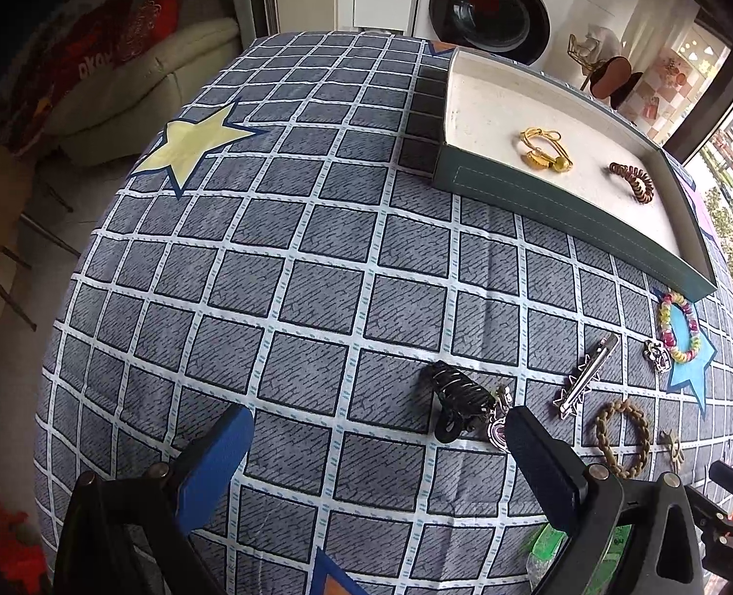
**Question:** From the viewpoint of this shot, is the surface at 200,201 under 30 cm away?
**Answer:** yes

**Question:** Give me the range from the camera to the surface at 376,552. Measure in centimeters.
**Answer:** approximately 10.1 cm

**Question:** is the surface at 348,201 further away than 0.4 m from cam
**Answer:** no

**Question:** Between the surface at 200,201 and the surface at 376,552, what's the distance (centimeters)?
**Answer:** approximately 22.9 cm

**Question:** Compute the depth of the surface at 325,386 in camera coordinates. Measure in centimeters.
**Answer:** approximately 13.2 cm

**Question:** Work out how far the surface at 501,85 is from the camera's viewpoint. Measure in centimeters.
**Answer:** approximately 24.9 cm

